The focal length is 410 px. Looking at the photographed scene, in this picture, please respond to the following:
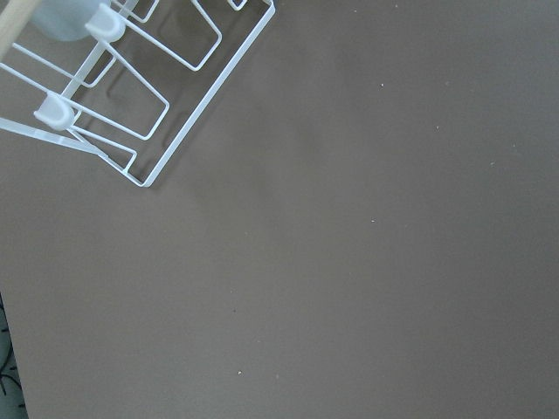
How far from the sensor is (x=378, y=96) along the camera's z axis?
390 mm

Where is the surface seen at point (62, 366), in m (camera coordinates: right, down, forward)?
(-0.231, 0.164, 0.431)

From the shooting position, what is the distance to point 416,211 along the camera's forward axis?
0.39 metres

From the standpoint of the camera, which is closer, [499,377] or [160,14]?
[499,377]

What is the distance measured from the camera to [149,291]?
0.42 metres

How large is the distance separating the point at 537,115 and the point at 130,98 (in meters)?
0.40

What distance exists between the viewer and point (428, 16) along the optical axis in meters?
0.38

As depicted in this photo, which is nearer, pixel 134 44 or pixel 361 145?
pixel 361 145

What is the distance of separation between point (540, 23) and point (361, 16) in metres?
0.16

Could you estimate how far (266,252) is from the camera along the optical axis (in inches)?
15.88

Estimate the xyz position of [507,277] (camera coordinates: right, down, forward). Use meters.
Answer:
(0.210, 0.060, 0.375)

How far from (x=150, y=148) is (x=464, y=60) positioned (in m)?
0.32

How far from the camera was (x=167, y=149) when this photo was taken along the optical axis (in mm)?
416

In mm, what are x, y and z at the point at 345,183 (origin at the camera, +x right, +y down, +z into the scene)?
(63, -27, 394)

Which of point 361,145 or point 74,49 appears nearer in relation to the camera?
point 361,145

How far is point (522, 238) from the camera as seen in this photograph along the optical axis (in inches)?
14.70

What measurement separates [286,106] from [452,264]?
220mm

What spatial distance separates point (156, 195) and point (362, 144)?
0.21 meters

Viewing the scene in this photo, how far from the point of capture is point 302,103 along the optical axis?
1.310 feet

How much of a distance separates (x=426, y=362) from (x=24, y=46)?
1.733 ft

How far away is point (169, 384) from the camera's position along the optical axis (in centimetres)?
41.6
